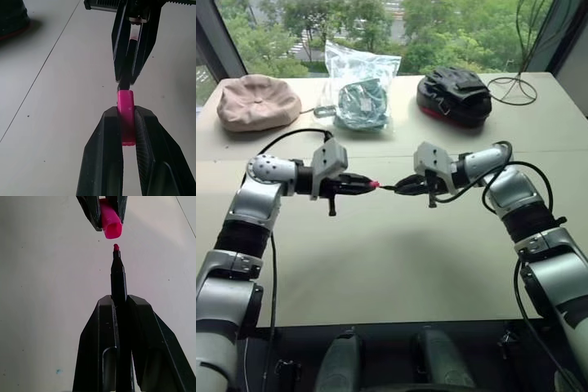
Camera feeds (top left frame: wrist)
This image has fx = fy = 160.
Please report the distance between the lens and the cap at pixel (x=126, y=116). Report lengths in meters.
It's roughly 0.092 meters from the lens.
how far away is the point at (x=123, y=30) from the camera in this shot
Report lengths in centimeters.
12.3 centimeters from the camera.
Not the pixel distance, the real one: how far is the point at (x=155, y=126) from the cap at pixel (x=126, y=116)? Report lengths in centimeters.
I'd say 2.3 centimeters.
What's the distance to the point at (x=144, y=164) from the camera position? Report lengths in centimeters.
Roughly 6.6 centimeters.
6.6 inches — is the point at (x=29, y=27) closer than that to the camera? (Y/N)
N
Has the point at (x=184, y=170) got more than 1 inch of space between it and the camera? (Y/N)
Y
